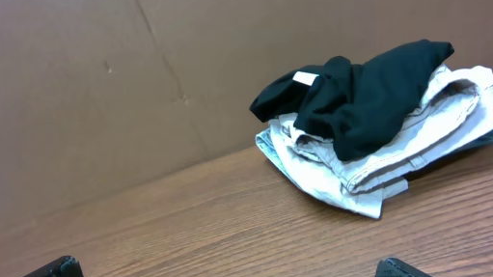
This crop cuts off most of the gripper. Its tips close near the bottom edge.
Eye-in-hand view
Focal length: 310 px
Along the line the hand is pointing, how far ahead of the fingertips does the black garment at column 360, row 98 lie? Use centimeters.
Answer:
In the pointing direction, the distance still to close between the jaws and the black garment at column 360, row 98 is 29.5 centimeters.
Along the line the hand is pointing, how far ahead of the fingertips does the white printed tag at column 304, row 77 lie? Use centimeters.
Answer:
In the pointing direction, the distance still to close between the jaws and the white printed tag at column 304, row 77 is 33.8 centimeters.
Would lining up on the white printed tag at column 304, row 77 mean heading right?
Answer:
Yes.
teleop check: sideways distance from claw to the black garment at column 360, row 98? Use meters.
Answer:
I need to move sideways to line up with the black garment at column 360, row 98, and the move is 0.155 meters right.
